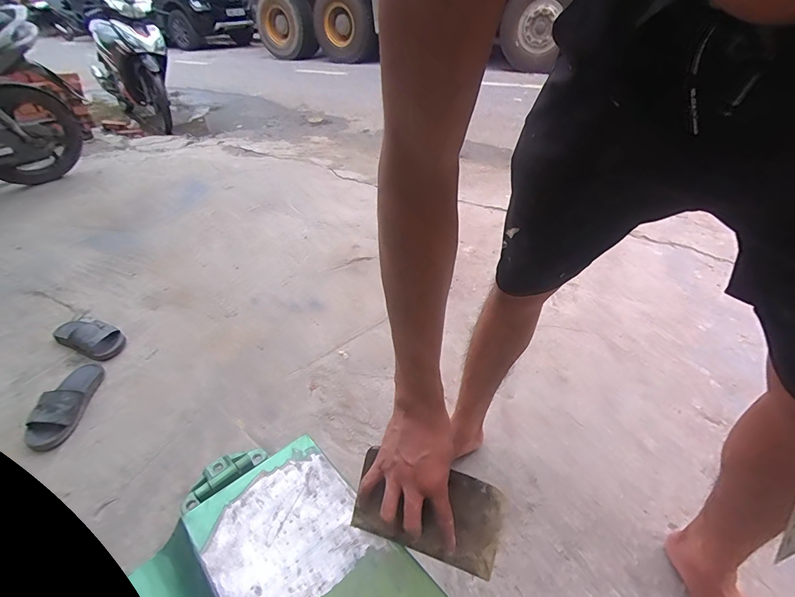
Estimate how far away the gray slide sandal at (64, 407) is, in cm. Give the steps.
Opposite edges: (86, 364), (36, 452)
True span: about 25.4 cm
Apparent span = sqrt((86 - 36)^2 + (452 - 364)^2) = 101 px
Focal length: about 390 px
Distance from the camera = focal length * true span / apparent span = 390 * 25.4 / 101 = 98.1 cm
